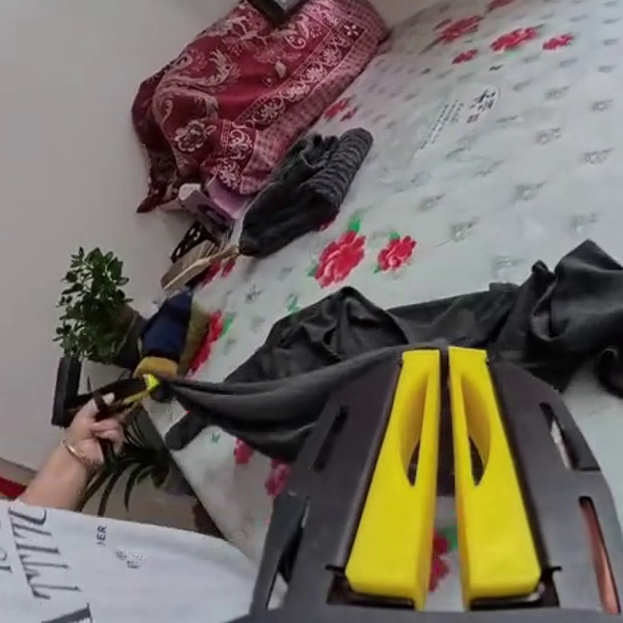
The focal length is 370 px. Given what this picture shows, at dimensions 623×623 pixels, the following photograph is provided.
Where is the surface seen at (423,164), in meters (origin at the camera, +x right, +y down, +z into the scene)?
(0.256, -0.368, 0.865)

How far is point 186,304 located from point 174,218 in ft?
3.284

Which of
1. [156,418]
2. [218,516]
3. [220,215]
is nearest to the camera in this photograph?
[218,516]

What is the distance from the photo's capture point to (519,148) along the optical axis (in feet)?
2.119

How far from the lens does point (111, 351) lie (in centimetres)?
148.2

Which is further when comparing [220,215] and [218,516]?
[220,215]

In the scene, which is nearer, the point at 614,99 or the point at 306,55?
the point at 614,99

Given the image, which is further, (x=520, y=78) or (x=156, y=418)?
(x=156, y=418)

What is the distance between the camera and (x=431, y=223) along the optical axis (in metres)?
0.722

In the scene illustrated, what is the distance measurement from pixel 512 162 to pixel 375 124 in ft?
2.257

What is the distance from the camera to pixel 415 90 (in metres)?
1.166

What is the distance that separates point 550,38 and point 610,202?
768 millimetres

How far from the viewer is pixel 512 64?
2.756 ft

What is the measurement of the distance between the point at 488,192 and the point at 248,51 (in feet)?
5.217

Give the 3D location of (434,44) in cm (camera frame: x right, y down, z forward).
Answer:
(42.2, -113.6, 131.4)

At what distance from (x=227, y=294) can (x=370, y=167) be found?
64.1 centimetres

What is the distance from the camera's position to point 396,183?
0.905 m

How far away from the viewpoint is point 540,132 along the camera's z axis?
24.62 inches

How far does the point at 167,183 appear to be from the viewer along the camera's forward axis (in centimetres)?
192.3

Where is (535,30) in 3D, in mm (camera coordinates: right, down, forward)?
(616, -935, 867)

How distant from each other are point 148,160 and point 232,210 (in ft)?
2.249

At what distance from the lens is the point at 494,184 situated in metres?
0.647

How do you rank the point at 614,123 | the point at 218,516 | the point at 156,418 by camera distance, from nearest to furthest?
the point at 614,123 → the point at 218,516 → the point at 156,418
